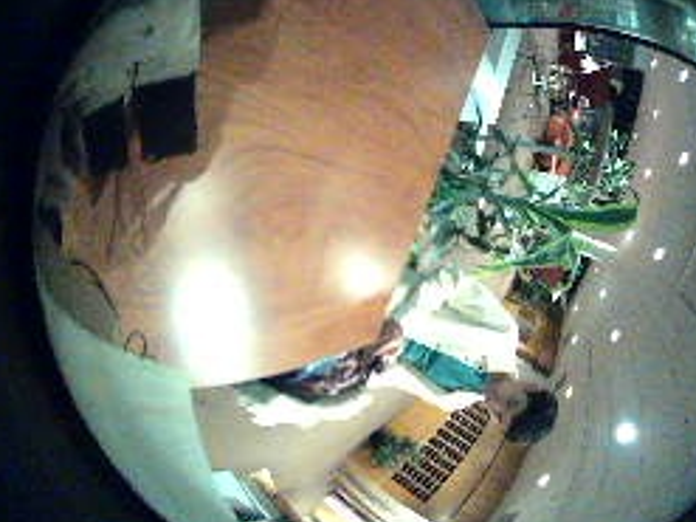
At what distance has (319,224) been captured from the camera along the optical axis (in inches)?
8.64

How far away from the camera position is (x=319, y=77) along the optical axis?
0.143 m

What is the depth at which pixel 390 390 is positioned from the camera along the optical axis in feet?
9.987

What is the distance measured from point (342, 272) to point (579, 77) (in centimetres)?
281.5

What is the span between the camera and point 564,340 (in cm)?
409.9

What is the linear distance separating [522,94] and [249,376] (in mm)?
3546

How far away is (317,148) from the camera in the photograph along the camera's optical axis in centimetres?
17.8

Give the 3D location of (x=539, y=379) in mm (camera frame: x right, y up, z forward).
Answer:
(4743, -3556, 3820)

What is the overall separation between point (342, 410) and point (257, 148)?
60.3cm

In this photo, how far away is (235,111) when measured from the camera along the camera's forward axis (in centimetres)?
13.0

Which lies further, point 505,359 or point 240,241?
point 505,359

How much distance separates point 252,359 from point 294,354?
0.058 metres

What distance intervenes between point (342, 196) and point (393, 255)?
133mm

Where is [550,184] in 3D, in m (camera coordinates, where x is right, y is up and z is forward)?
(3.701, 1.330, 2.543)

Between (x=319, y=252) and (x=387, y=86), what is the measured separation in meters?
0.193

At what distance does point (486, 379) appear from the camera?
2.044 ft

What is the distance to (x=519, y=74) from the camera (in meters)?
1.421

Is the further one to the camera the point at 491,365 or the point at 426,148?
the point at 491,365

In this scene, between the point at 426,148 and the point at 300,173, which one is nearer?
the point at 300,173

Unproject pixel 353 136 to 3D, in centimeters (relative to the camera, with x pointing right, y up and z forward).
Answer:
(0.0, 12.0, 18.8)

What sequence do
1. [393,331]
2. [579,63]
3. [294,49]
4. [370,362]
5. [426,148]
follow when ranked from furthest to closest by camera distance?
[579,63] > [393,331] > [370,362] > [426,148] > [294,49]

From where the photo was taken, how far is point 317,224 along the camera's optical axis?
21.7cm

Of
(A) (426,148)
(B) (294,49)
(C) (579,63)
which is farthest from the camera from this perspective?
(C) (579,63)
